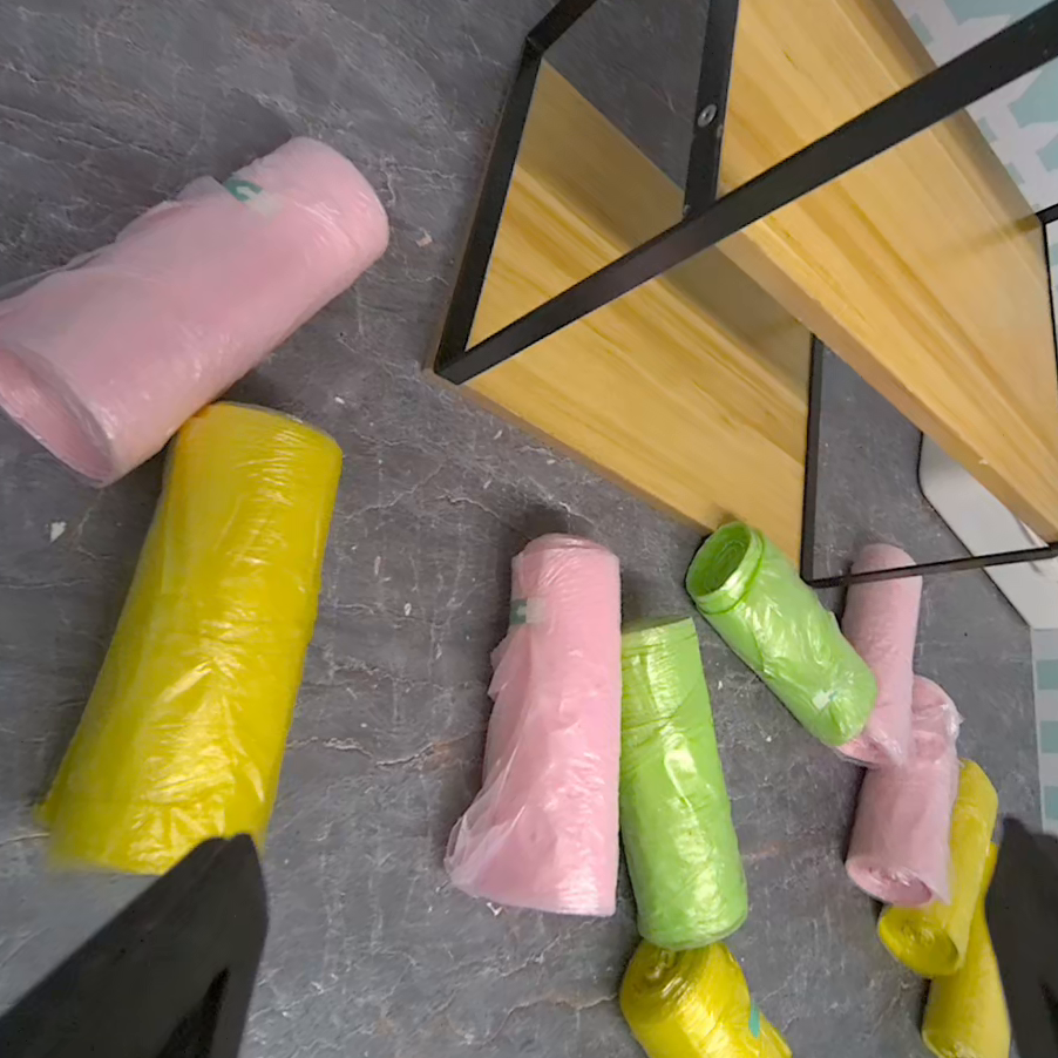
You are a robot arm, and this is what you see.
Query: To put the pale pink roll at (131, 334) at the yellow roll at (171, 765), which way in the frame must it move? Select up or down.
1) down
2) up
Result: 1
Query: For the green roll at (687, 877) to end up at the yellow roll at (171, 765), does it shift right or left?
1) right
2) left
Result: 2
Query: Which side is the pale pink roll at (131, 334) on compared to the green roll at (687, 877) in the image, right or left?
1) right
2) left
Result: 2
Query: The green roll at (687, 877) is where the yellow roll at (171, 765) needs to go. Does it have to move closer to the camera or farther from the camera?
1) closer
2) farther
Result: 2
Query: The green roll at (687, 877) is fixed in place. Closer to the camera or farther from it: which way does the pale pink roll at (131, 334) have to go to reach it?
1) farther
2) closer
Result: 1
Query: Which way does the pale pink roll at (131, 334) have to go in the picture to reach the green roll at (687, 877)? Up or down?
1) down
2) up
Result: 1
